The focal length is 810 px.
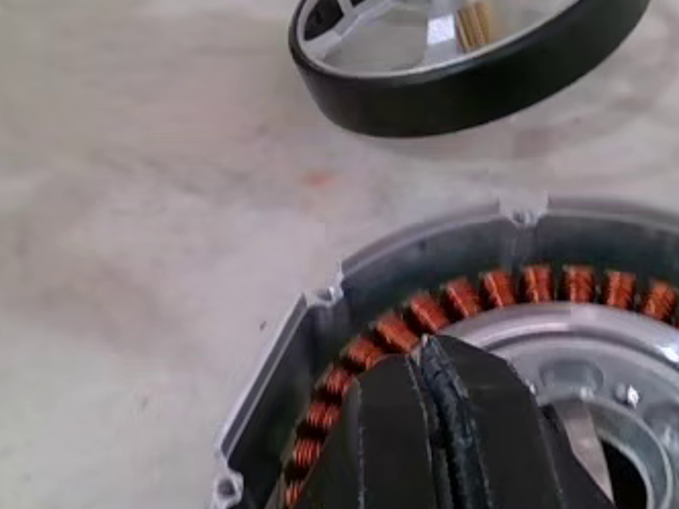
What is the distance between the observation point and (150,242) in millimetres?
181

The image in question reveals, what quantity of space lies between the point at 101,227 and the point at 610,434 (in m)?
0.125

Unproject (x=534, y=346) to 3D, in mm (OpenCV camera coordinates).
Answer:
(29, 14, 117)

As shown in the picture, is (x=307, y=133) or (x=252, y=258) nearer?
(x=252, y=258)

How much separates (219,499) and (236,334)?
0.192 ft

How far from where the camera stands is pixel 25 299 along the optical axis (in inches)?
6.81

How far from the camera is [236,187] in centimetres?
19.0

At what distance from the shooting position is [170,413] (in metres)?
0.147

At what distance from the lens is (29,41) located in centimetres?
25.0

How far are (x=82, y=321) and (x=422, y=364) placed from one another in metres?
0.092

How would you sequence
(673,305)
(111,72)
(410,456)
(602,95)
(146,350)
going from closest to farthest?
(410,456)
(673,305)
(146,350)
(602,95)
(111,72)

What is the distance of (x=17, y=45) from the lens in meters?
0.249

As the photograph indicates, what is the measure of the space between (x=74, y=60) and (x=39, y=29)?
26mm

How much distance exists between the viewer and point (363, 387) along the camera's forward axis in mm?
88

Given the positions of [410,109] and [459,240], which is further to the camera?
[410,109]

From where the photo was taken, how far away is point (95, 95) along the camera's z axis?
0.225 m

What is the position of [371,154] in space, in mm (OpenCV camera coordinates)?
(8, -23, 192)

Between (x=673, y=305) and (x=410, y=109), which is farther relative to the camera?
(x=410, y=109)

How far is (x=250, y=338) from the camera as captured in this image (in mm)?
157

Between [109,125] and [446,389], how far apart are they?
15.7 cm

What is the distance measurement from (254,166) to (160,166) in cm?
2.4

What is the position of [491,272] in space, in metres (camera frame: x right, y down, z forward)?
(0.025, 0.003, 0.131)

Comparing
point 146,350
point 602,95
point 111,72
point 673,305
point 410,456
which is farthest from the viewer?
point 111,72
